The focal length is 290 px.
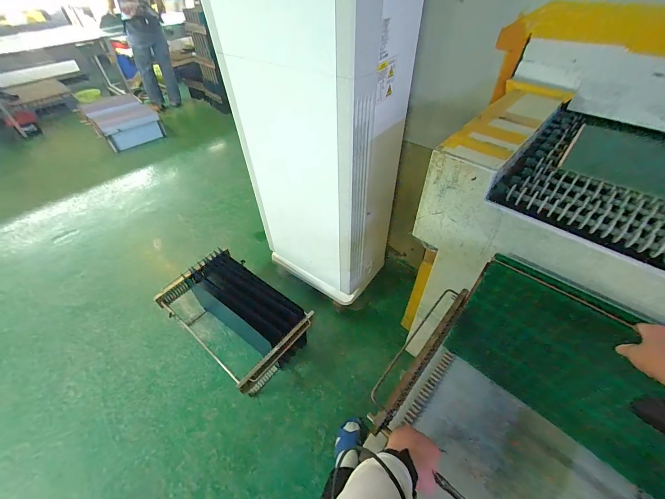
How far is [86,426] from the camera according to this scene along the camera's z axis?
1.28m

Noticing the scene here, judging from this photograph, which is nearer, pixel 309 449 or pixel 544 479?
pixel 544 479

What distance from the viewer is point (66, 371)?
1446mm

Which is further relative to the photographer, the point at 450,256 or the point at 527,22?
the point at 527,22

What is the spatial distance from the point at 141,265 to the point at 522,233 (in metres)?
2.20

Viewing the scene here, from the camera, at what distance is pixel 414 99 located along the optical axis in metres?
1.46

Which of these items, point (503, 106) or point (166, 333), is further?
point (166, 333)

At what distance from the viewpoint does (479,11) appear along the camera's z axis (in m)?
1.03

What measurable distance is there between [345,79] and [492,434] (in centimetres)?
104.0

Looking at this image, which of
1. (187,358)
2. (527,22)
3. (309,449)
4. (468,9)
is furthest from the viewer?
(187,358)

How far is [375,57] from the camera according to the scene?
31.36 inches

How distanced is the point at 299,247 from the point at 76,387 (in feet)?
4.13

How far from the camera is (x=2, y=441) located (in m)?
1.23

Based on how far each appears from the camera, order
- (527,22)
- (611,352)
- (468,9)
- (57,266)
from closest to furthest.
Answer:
(611,352)
(527,22)
(468,9)
(57,266)

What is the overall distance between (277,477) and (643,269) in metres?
1.30

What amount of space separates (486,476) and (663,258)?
0.63 metres

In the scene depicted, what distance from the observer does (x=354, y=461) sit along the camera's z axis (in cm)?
105.1

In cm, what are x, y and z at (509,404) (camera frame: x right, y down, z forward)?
(50.5, 44.2, 82.7)

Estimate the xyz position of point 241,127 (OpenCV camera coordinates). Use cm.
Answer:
(-37.9, -50.9, 120.6)

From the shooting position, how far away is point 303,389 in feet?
4.53

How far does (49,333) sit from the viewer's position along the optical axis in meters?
1.63

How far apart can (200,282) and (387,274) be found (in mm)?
1143

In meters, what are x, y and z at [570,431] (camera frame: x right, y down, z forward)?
(0.643, 0.491, 0.780)
